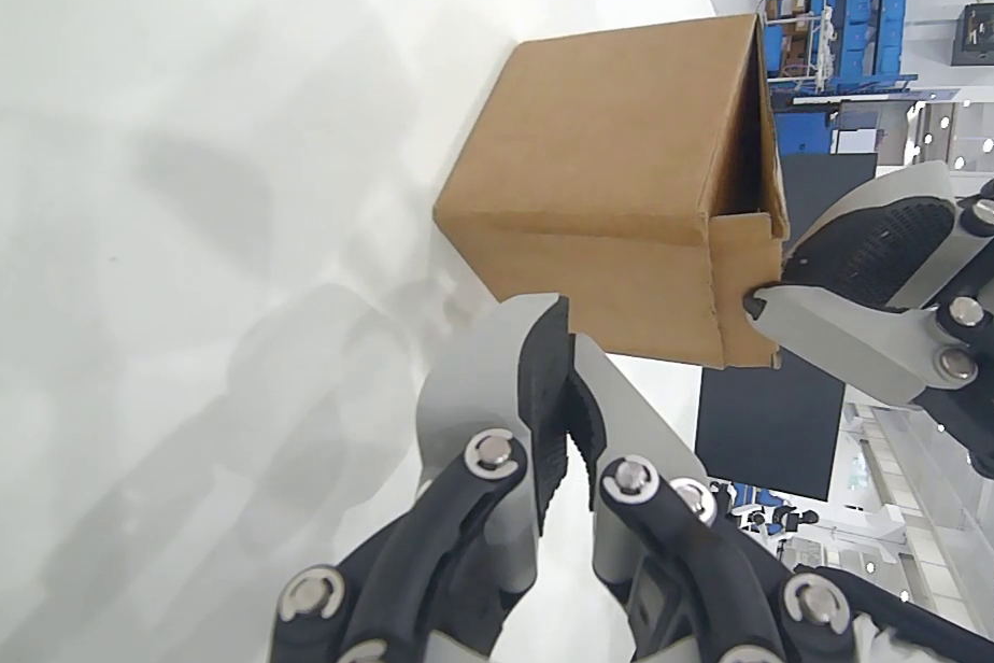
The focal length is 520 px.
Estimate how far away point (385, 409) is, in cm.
15.2
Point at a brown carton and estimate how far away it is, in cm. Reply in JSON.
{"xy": [615, 177], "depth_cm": 15.0}
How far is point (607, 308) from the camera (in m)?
0.18
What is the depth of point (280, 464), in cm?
12.1
